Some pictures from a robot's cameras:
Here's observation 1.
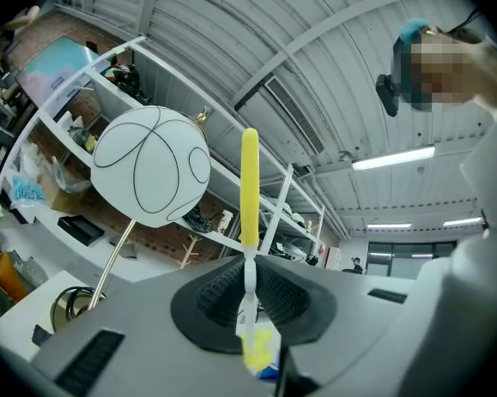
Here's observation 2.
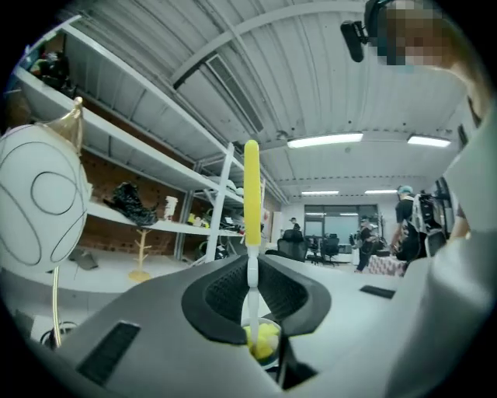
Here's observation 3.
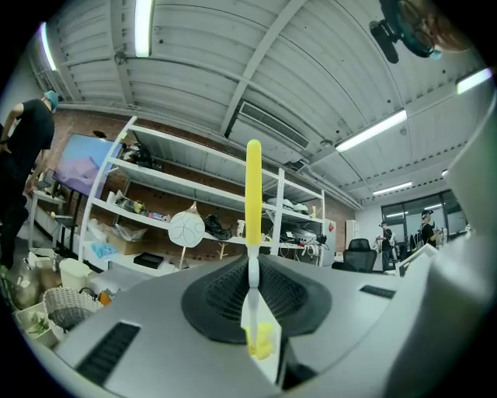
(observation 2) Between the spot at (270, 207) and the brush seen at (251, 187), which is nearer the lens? The brush seen at (251, 187) is closer to the camera.
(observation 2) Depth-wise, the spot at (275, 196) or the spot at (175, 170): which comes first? the spot at (175, 170)
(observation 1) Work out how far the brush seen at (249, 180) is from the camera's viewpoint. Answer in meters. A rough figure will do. I'd estimate 0.1 meters.
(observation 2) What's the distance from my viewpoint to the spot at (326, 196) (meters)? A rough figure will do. Around 4.9 meters.
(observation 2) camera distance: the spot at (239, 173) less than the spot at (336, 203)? yes
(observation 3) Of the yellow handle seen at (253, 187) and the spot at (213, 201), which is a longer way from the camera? The spot at (213, 201) is farther.
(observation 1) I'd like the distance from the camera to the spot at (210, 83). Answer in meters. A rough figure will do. It's about 1.6 meters away.
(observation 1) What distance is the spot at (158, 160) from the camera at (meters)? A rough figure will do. Looks like 0.1 meters.
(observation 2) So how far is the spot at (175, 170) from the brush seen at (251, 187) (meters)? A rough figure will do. About 1.0 meters, straight-line.
